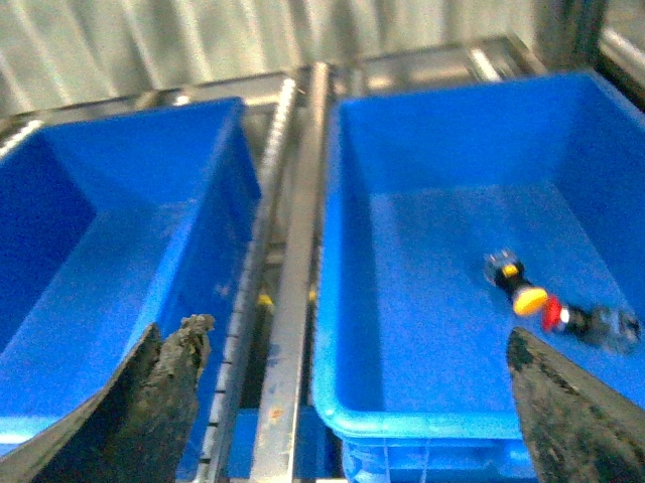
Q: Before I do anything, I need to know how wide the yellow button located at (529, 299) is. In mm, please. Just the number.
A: 39
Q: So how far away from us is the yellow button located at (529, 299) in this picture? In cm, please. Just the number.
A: 43.7
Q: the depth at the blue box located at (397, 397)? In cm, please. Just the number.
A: 40.9
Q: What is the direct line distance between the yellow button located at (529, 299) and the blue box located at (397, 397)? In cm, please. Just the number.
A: 18.1
